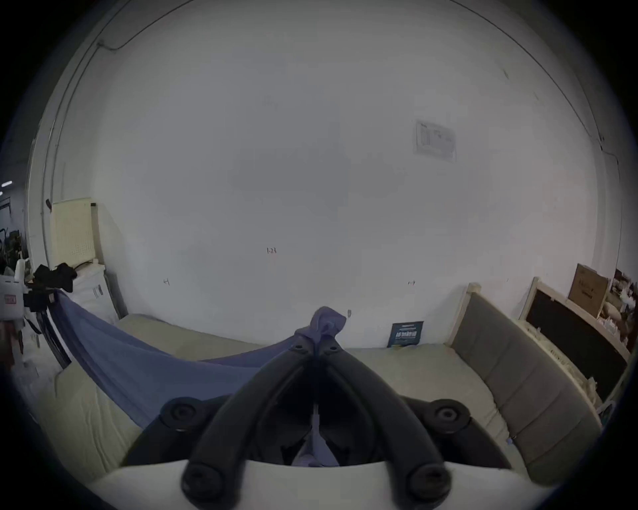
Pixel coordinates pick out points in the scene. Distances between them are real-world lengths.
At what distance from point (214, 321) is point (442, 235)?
3.825 feet

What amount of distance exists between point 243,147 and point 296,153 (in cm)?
22.2

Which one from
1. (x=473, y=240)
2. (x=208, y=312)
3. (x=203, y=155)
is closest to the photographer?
(x=203, y=155)

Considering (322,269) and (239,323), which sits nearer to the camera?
(322,269)

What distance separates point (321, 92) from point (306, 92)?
0.058 meters

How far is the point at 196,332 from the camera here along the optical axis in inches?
33.34

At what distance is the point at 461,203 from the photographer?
666 millimetres

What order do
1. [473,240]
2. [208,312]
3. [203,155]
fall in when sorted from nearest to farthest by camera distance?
[203,155] < [473,240] < [208,312]

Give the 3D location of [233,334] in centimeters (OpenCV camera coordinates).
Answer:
(-44.2, 40.7, 85.8)

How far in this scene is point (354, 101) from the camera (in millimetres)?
574

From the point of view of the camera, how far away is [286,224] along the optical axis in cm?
71.5

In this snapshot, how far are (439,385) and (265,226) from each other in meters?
0.955

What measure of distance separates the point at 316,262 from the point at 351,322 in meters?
0.329

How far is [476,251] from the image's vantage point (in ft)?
2.359

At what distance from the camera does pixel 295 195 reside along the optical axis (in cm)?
68.5

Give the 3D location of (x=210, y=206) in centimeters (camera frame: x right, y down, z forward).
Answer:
(-45.8, -20.6, 69.8)

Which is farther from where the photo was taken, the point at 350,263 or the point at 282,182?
the point at 350,263

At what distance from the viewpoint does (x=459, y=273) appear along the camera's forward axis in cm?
75.0

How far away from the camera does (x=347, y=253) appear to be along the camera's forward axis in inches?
29.14

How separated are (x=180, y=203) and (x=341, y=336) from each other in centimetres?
98.0

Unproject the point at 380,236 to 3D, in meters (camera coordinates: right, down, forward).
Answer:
(0.242, -0.075, 0.719)

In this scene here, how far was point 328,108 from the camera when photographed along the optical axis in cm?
58.6

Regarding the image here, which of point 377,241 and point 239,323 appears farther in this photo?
point 239,323
